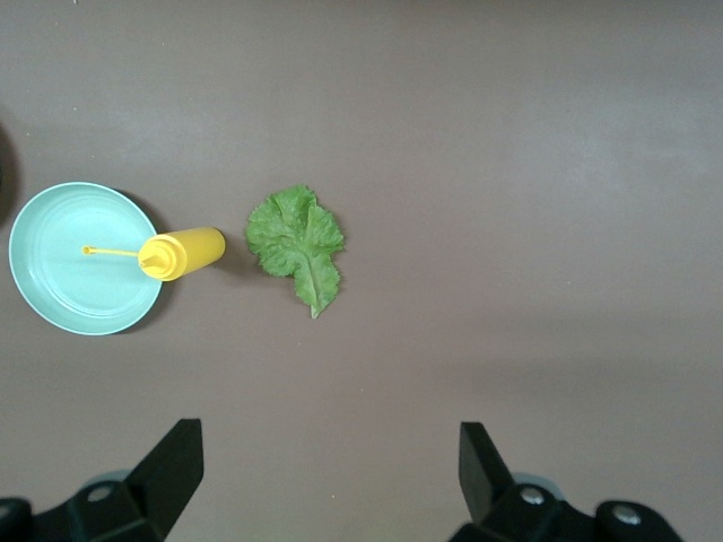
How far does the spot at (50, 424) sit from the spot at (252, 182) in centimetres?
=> 45.6cm
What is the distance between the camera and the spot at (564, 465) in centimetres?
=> 62.0cm
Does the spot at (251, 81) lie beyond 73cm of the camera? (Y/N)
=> N
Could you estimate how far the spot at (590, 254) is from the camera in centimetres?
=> 57.1cm
